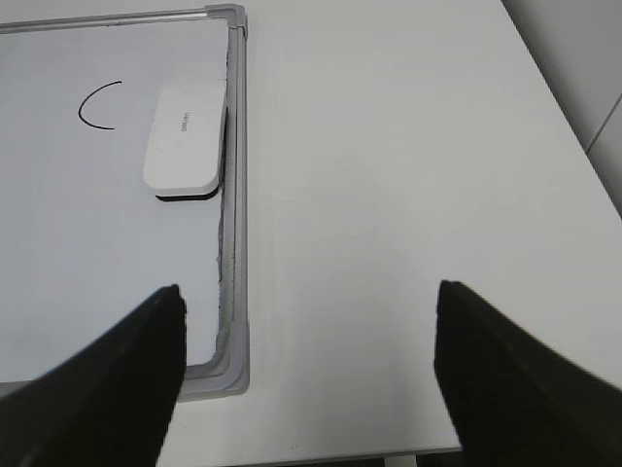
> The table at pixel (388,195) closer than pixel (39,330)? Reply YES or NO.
NO
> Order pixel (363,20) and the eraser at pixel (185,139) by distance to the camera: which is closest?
Should be the eraser at pixel (185,139).
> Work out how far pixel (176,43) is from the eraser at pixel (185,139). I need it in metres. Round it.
The distance is about 0.17 meters.
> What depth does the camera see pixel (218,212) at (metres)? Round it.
Approximately 0.38 meters.
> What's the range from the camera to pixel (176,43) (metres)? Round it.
The camera is 0.52 meters from pixel (176,43).
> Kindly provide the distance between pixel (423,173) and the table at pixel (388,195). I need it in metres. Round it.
Roughly 0.04 meters.
